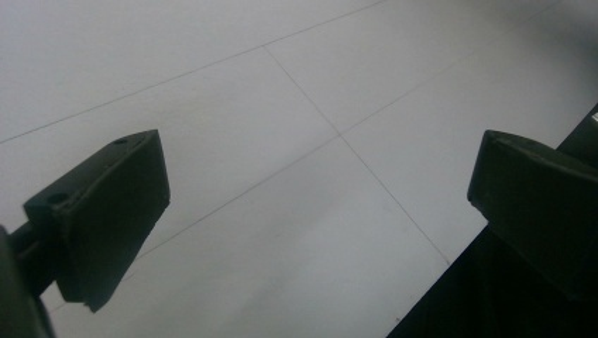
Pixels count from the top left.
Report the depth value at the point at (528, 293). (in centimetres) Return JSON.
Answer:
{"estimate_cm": 18.6}
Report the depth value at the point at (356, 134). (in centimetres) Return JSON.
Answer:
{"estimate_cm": 21.5}
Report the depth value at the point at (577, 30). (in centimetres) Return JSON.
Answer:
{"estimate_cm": 35.3}
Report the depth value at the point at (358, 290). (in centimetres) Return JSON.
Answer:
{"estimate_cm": 16.7}
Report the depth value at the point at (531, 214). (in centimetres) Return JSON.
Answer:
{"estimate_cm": 7.0}
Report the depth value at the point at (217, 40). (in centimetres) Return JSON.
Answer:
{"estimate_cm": 22.6}
